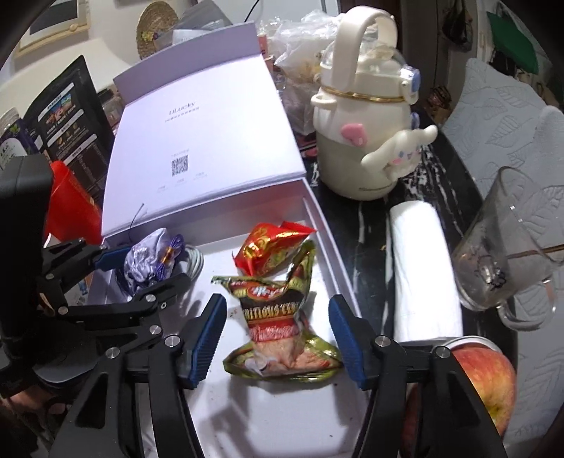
3D distance between pixel (349, 214) and the red sweet packet at pixel (271, 250)	0.100 m
3D dist the open lilac gift box at pixel (268, 419) to the green-and-red cereal packet at pixel (279, 324)	0.085 m
estimated depth of pixel (182, 366)	0.065 m
